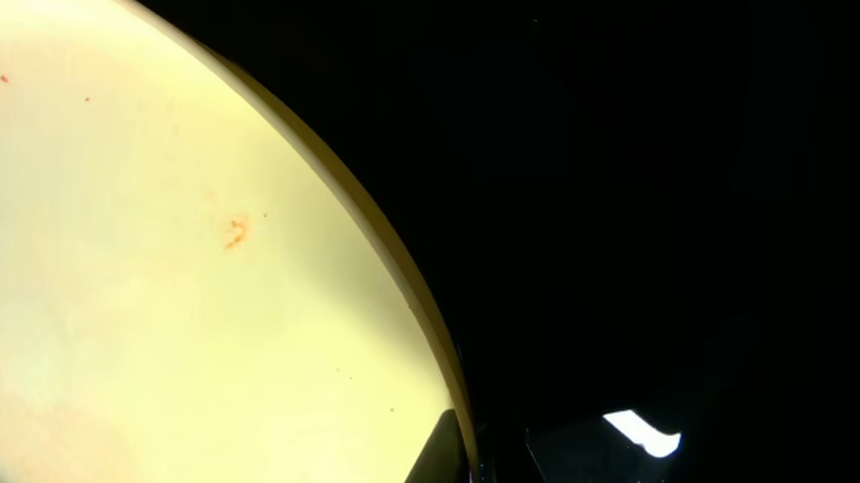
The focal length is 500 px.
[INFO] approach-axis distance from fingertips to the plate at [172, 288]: 0.019 m.
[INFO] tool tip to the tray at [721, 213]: 0.061 m.
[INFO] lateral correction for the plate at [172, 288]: 0.062 m to the left.
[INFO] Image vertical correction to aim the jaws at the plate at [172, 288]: Up.
